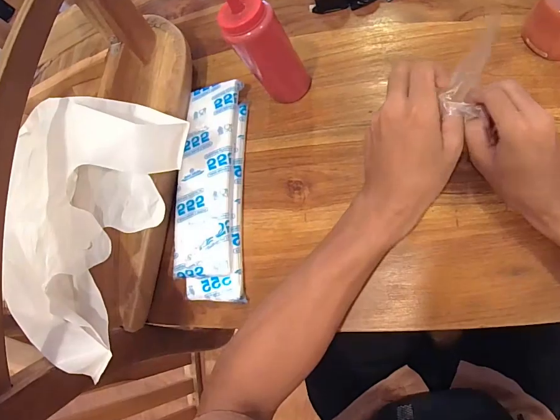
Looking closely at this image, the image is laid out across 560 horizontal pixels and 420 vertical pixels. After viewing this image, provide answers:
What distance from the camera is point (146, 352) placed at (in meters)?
0.441

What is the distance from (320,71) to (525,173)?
25.4cm

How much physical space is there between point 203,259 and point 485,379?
0.373m

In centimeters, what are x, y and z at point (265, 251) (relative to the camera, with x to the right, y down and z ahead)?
(-1.5, 4.2, 39.8)

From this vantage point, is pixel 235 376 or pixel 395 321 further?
pixel 395 321

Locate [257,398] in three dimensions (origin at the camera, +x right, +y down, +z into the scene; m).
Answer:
(-0.028, 0.162, 0.309)

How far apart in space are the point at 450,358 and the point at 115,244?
1.535ft

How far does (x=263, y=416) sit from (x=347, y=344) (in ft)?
0.845

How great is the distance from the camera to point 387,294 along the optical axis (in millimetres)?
343

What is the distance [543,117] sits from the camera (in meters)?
0.246

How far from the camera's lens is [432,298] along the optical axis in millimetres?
326

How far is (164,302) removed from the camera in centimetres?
43.5

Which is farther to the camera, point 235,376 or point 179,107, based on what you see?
point 179,107

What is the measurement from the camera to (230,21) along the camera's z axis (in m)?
0.294

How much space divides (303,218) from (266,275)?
7.0 cm

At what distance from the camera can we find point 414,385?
17.69 inches

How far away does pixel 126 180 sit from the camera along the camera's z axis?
1.171 ft

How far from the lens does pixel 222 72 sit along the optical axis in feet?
1.532

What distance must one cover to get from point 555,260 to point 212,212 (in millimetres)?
341

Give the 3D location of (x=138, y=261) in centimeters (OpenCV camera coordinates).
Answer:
(-15.5, 5.0, 39.3)
